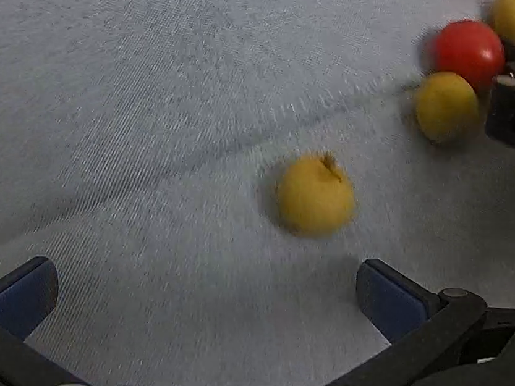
### Quick one: is the yellow-green round fruit at pixel (314, 188) under 0.01 m wide? True or false?
false

